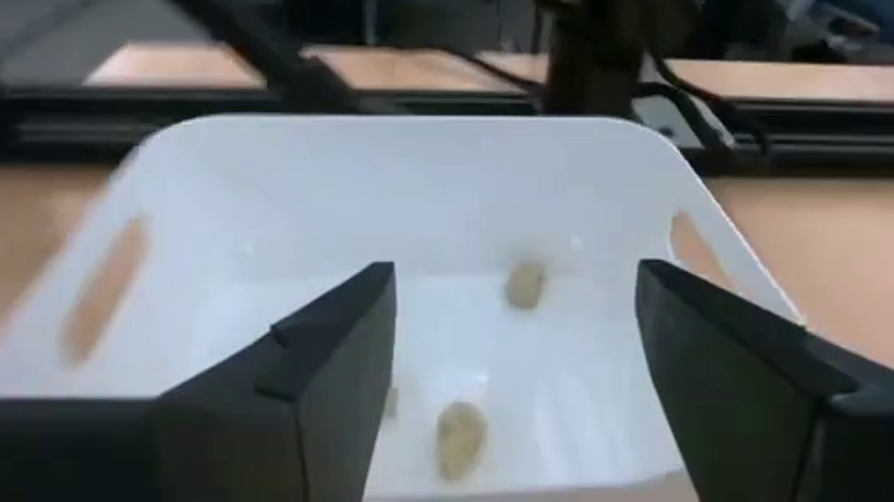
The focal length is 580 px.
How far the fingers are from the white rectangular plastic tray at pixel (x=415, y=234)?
The white rectangular plastic tray at pixel (x=415, y=234) is 147 millimeters away.
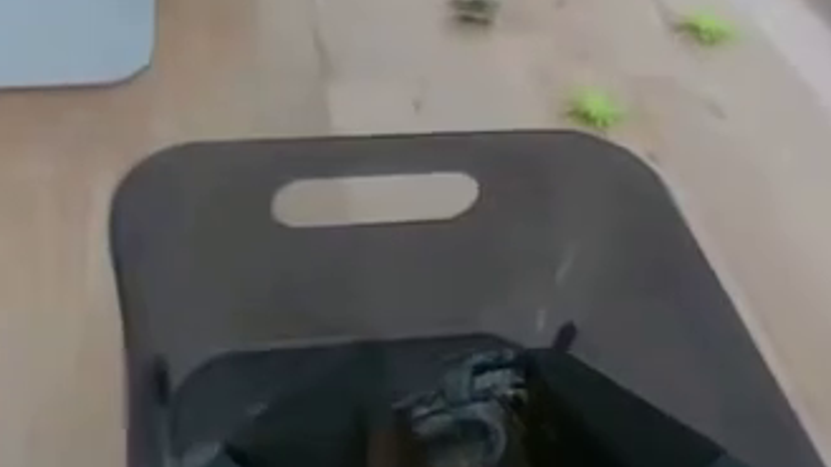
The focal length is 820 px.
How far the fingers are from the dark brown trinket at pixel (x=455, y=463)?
The dark brown trinket at pixel (x=455, y=463) is 15 millimeters away.
